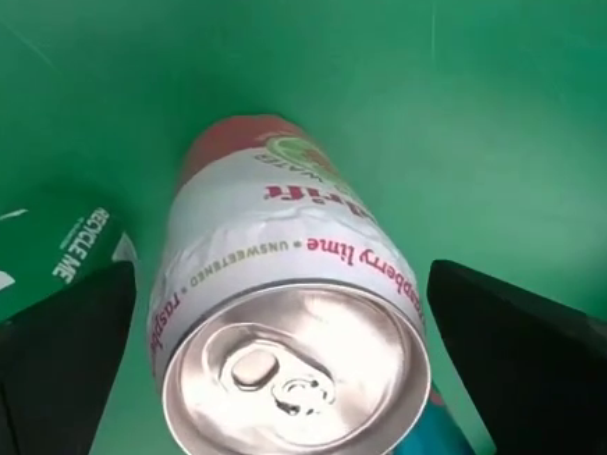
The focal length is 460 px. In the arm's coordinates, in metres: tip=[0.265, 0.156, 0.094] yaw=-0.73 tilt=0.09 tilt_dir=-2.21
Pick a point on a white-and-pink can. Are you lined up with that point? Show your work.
White-and-pink can: at (286, 260)
Where the gripper would land: (292, 286)
Offset right in the picture ≈ -0.003 m
Offset up in the picture ≈ 0.016 m
Picture right, in the arm's axes = (cos(yaw), sin(yaw)) = (cos(-0.73), sin(-0.73)) = (0.745, -0.667)
Picture up, in the arm's axes = (-sin(yaw), cos(yaw)) = (0.667, 0.745)
Move = offset right × picture right + offset up × picture up = -0.003 × (0.745, -0.667) + 0.016 × (0.667, 0.745) = (0.008, 0.014) m
Target = tip + move = (0.265, 0.156) + (0.008, 0.014) = (0.273, 0.170) m
Length of the move = √(0.008² + 0.014²) = 0.016 m
Lined up (within 0.02 m)? 0.016 < 0.02, so yes
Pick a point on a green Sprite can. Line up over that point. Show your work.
Green Sprite can: at (16, 283)
Where the gripper would land: (292, 286)
Offset right in the picture ≈ -0.076 m
Offset up in the picture ≈ -0.010 m
Picture right, in the arm's axes = (cos(yaw), sin(yaw)) = (cos(-0.73), sin(-0.73)) = (0.745, -0.667)
Picture up, in the arm's axes = (-sin(yaw), cos(yaw)) = (0.667, 0.745)
Move = offset right × picture right + offset up × picture up = -0.076 × (0.745, -0.667) + (-0.010) × (0.667, 0.745) = (-0.063, 0.043) m
Target = tip + move = (0.265, 0.156) + (-0.063, 0.043) = (0.202, 0.199) m
Length of the move = √((-0.063)² + 0.043²) = 0.076 m
Already lined up (within 0.02 m)? 0.076 ≥ 0.02, so no
